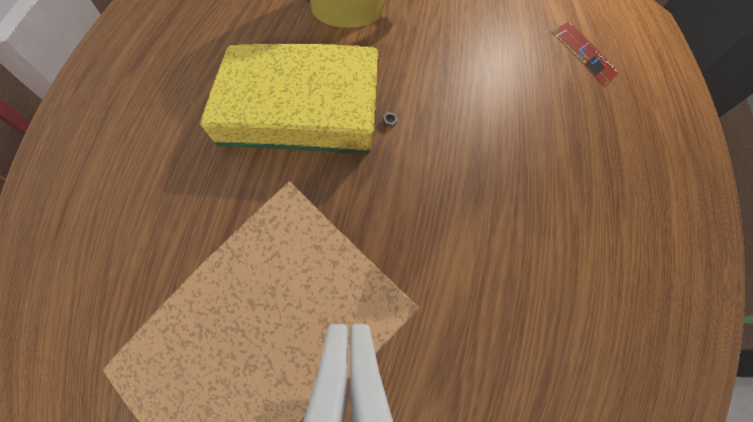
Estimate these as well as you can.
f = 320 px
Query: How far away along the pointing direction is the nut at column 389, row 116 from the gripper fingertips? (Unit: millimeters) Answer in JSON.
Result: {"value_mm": 148}
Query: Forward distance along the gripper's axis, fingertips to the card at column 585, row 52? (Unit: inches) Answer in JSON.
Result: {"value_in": 8.8}
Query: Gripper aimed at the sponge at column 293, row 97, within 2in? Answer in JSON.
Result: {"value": false}
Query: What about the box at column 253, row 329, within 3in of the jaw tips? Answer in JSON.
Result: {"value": true}
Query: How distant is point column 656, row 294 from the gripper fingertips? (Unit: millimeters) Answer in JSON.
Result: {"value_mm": 292}
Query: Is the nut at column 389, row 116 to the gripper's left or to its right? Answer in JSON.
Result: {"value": "right"}
